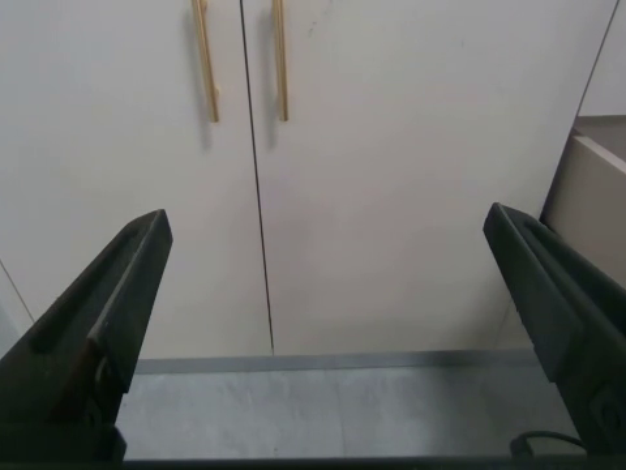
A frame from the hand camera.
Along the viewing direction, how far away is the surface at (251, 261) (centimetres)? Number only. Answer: 66.2
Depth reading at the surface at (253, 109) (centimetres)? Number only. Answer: 51.8
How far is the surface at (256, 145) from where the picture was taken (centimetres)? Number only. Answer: 54.7
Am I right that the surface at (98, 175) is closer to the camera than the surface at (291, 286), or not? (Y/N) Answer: Y.
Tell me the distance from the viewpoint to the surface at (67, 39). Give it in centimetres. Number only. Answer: 46.2
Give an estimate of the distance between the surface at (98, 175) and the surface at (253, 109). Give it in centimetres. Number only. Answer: 23.0
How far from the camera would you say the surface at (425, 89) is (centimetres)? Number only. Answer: 51.4
